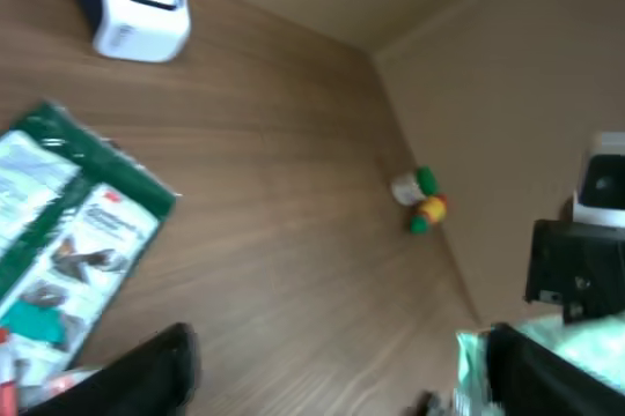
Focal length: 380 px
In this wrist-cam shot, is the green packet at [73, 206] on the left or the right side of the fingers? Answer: left
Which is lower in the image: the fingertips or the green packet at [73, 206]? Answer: the fingertips
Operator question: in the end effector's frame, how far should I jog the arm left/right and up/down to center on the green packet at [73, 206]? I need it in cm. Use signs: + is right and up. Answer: [-21.9, -5.9]
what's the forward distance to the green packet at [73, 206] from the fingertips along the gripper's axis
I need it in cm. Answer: 20.1
